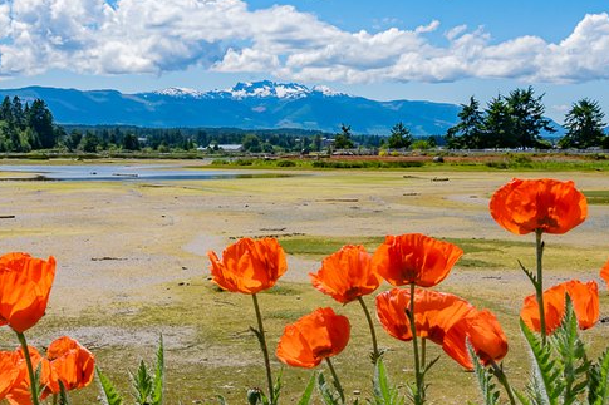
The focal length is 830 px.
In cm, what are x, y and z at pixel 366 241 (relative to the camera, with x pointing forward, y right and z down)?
(1608, 118, 75)

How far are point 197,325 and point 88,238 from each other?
900 cm

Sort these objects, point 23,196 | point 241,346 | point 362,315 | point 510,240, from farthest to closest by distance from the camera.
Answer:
point 23,196
point 510,240
point 362,315
point 241,346

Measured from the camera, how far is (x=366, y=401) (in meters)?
1.41

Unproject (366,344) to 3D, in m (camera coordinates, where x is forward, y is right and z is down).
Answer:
(7.36, 0.54, 1.25)

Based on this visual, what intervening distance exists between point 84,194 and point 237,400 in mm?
27480

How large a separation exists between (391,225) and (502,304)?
10680 mm

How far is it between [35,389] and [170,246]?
13.8 meters

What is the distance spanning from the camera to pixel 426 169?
221 feet

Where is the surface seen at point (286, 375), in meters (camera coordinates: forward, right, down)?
(6.19, -0.13, 1.29)

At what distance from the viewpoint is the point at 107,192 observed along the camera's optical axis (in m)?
33.7

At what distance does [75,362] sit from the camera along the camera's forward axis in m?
2.05

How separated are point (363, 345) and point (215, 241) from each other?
30.1ft

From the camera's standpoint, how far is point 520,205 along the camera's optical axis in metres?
2.20

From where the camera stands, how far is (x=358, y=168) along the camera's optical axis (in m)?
72.7

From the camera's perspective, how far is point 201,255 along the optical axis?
1397 cm

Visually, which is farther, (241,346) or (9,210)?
(9,210)

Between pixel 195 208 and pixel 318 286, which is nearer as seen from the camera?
pixel 318 286

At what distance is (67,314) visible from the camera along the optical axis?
28.3 feet

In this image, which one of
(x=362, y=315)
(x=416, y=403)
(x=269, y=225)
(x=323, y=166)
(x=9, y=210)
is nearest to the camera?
(x=416, y=403)

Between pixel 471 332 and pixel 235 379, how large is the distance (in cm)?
441

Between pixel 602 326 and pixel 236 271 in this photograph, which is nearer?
pixel 236 271

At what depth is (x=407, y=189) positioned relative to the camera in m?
37.3
